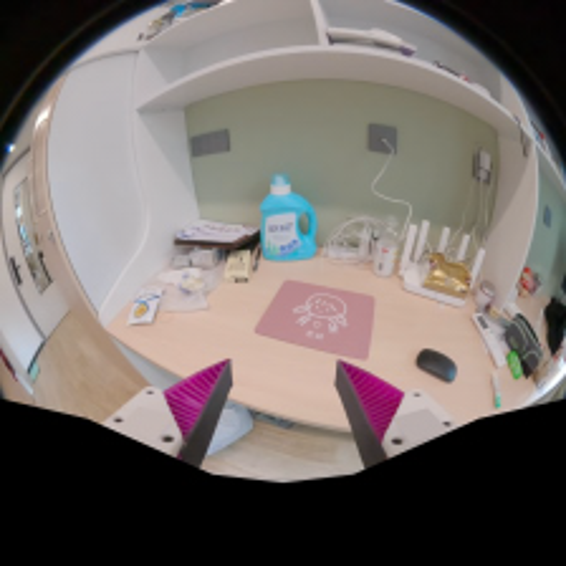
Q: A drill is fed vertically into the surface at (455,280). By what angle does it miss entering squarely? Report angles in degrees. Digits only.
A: 58
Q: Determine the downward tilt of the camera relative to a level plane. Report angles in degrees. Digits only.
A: 37
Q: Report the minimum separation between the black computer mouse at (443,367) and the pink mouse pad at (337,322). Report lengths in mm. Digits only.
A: 116
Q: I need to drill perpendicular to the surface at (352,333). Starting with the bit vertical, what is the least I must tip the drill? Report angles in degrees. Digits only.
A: 1
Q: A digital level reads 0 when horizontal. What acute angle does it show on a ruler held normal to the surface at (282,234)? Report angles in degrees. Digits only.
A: 3
